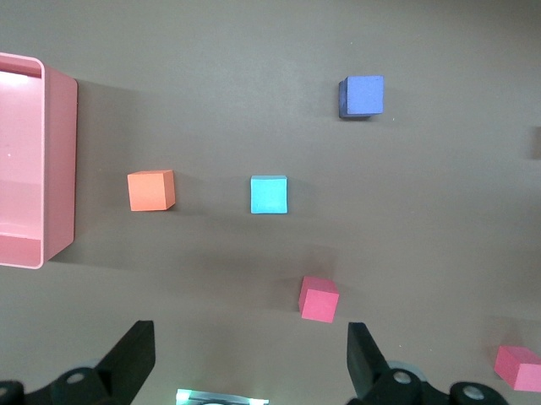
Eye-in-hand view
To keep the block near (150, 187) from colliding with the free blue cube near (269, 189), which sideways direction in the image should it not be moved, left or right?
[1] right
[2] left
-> 1
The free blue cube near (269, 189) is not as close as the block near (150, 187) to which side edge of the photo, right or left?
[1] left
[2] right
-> 1
